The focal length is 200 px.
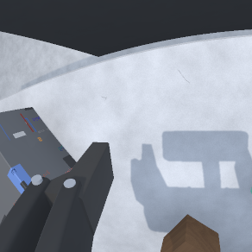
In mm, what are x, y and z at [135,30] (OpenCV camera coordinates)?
(25, -383, 765)

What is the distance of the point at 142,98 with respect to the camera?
190mm

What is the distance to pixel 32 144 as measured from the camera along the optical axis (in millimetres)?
195

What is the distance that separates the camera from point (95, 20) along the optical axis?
0.600 m

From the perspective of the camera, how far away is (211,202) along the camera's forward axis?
18.4 cm

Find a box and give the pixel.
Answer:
[8, 163]

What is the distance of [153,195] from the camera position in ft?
0.668

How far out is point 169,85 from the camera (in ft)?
0.589

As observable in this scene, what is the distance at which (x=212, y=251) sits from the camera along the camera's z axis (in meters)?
0.155

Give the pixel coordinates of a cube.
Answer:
[190,249]

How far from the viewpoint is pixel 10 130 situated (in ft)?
0.606

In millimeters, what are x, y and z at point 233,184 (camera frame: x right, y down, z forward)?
(103, 58, 174)
